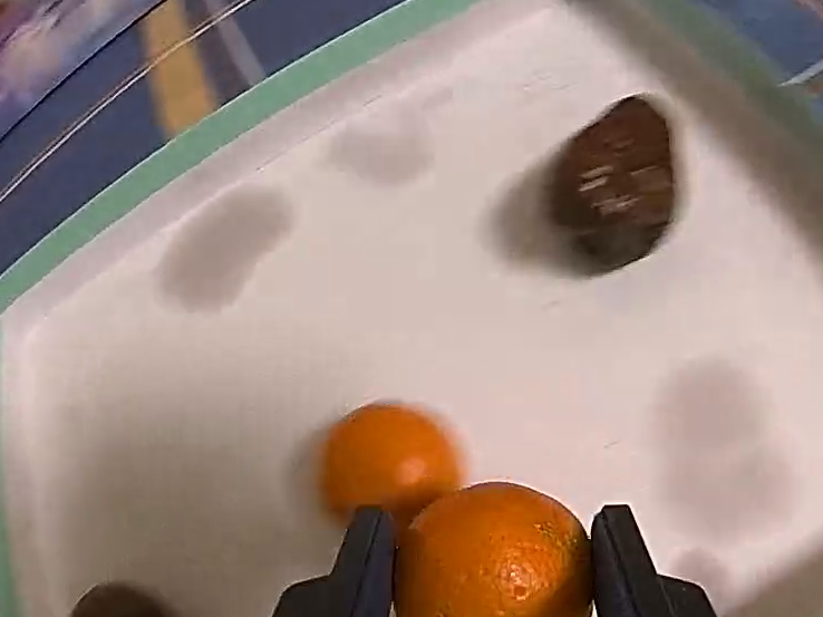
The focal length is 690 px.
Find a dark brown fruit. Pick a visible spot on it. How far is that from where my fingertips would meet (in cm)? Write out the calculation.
Where the fingertips would meet: pixel (491, 538), depth ≈ 12.9 cm
Dark brown fruit: pixel (615, 169), depth ≈ 16.6 cm
Forward = object depth − fingertip depth = 16.6 − 12.9 = 3.7 cm
Right of the fingertips ≈ 3.1 cm
Down from the fingertips ≈ -8.2 cm
Straight-line distance = √(forward² + right² + down²) = √(3.7² + 3.1² + (-8.2)²) = 9.5 cm
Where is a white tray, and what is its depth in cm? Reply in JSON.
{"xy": [801, 401], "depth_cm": 16.0}
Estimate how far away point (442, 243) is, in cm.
20.7
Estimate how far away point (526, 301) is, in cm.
19.1
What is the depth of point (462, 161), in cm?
21.9
